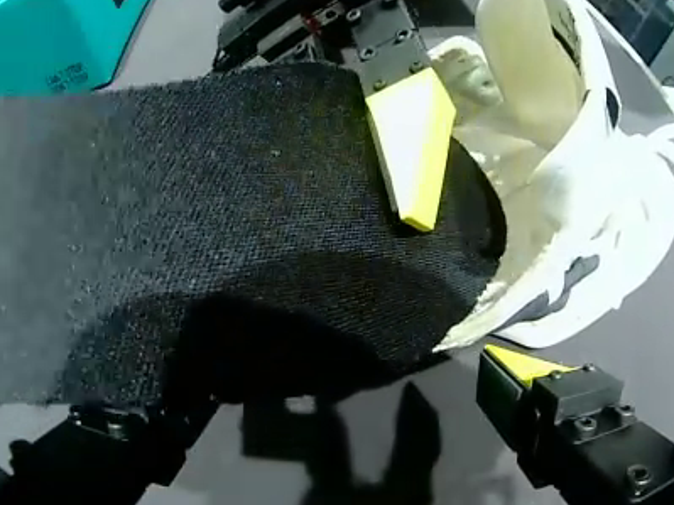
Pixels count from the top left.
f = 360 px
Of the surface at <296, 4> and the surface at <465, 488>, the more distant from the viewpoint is the surface at <465, 488>.
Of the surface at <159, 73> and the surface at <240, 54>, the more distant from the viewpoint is the surface at <159, 73>.
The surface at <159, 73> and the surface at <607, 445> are 37 cm apart.
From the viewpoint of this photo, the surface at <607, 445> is 5 cm away.
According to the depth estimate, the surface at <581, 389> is 6 cm from the camera.
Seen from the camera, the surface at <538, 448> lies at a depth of 6 cm.
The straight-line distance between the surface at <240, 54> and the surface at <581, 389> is 16 cm.
